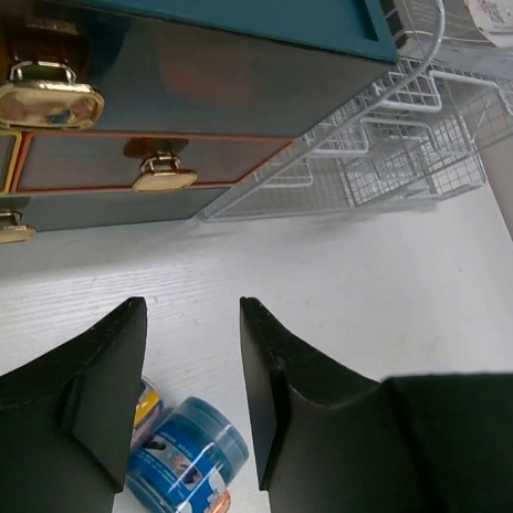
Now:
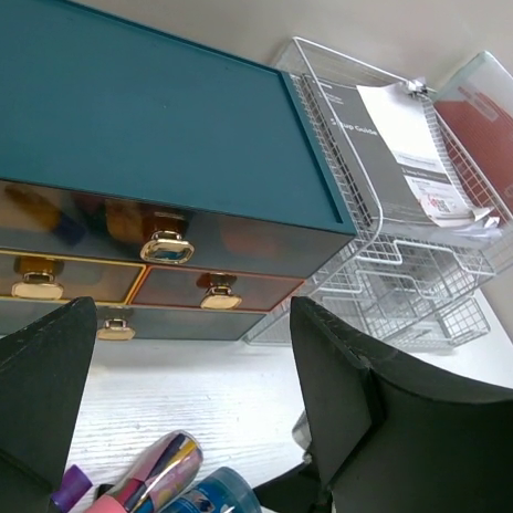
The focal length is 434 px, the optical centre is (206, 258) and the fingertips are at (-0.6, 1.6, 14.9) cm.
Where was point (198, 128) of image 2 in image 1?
out of view
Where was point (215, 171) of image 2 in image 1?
out of view
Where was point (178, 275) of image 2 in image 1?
[90, 141]
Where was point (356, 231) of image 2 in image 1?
[395, 57]
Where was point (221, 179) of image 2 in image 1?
out of view
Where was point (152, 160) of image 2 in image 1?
out of view
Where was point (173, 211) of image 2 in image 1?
[54, 14]
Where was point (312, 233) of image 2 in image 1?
[327, 60]
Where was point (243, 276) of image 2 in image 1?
[199, 140]
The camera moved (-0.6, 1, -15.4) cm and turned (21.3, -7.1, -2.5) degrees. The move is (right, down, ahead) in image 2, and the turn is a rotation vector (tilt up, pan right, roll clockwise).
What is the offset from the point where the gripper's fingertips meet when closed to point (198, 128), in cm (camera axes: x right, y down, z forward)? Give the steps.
Same point in image 1: out of view, so can't triangulate
Depth by eye ~ 36.5 cm
Right of the camera = (x - centre x) * depth / focal length = (198 - 206) * 36.5 / 434 = -0.7 cm
Down from the camera = (y - centre y) * depth / focal length = (128 - 258) * 36.5 / 434 = -10.9 cm
From the fingertips = (right, down, depth) - fingertips = (-0.7, -10.9, 36.5) - (-0.6, 1.6, 14.9) = (-0.1, -12.5, 21.6) cm
Would closing now pinch that exact spot? no
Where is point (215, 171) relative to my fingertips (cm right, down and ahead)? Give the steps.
Same point in image 1: out of view, so can't triangulate
Depth by eye ~ 34.2 cm
Right of the camera = (x - centre x) * depth / focal length = (215 - 206) * 34.2 / 434 = 0.7 cm
Down from the camera = (y - centre y) * depth / focal length = (171 - 258) * 34.2 / 434 = -6.9 cm
From the fingertips = (right, down, depth) - fingertips = (0.7, -6.9, 34.2) - (-0.6, 1.6, 14.9) = (1.3, -8.5, 19.3) cm
Would closing now pinch that exact spot? no
